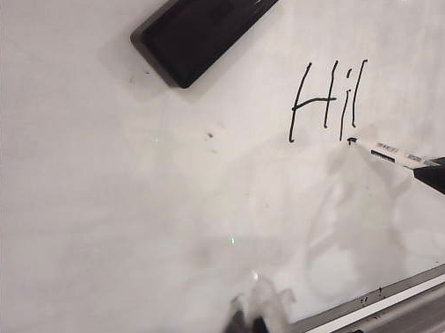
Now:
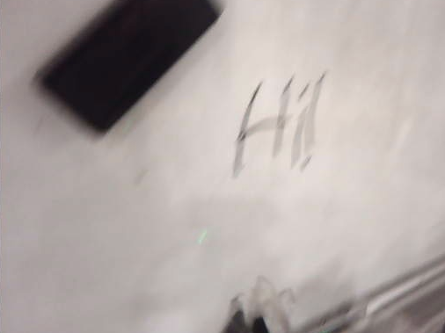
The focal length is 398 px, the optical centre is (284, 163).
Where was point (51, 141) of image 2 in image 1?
[140, 93]
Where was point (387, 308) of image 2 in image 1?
[421, 299]
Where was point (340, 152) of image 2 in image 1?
[380, 133]
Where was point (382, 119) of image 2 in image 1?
[419, 105]
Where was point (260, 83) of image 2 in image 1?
[313, 59]
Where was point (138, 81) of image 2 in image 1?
[218, 40]
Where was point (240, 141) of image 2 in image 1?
[295, 110]
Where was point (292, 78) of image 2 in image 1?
[340, 57]
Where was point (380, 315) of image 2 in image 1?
[414, 305]
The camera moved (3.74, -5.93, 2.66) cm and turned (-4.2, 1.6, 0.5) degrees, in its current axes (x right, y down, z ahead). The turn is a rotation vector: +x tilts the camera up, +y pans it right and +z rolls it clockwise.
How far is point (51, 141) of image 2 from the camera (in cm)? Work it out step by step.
Same point in image 1: (140, 93)
Lens distortion: small
With the camera's turn undone = (140, 93) rotated by (4.2, -1.6, -0.5) degrees = (124, 63)
Shift in y = 63 - 141 = -78 px
Pixels from centre = 63 - 163 = -100 px
Depth = (focal length * move down - pixels from centre * move ahead) / shift = (398 * (-5.93) - (-100) * 2.66) / (-78) = (-2360.14 - (-266)) / (-78) = -2094.14 / (-78) = 26.8 cm
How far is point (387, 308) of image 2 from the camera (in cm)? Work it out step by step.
Same point in image 1: (421, 299)
Lens distortion: small
With the camera's turn undone = (421, 299) rotated by (4.2, -1.6, -0.5) degrees = (407, 265)
Shift in y = 265 - 308 = -43 px
Pixels from centre = 265 - 163 = 102 px
Depth = (focal length * move down - pixels from centre * move ahead) / shift = (398 * (-5.93) - 102 * 2.66) / (-43) = (-2360.14 - 271.32) / (-43) = -2631.46 / (-43) = 61.2 cm
